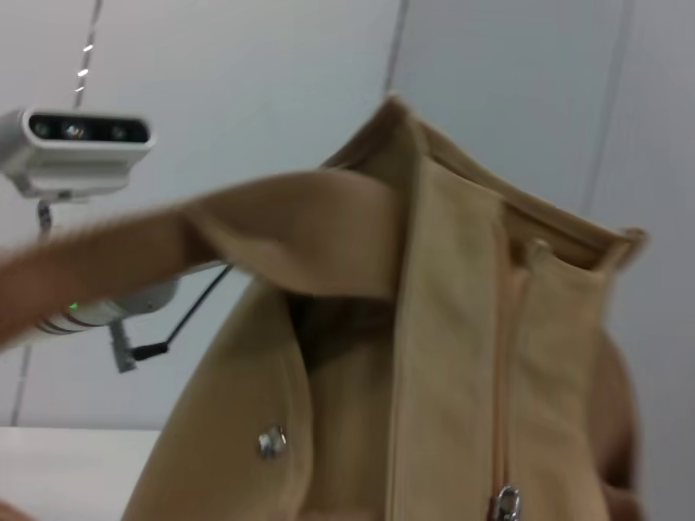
distance camera to the point at (559, 154):
68.7 cm
depth at the point at (457, 131):
81.1 cm
the point at (666, 407)-to-point at (463, 64) depth gap:
24.9 cm
camera range to the point at (458, 61):
83.1 cm
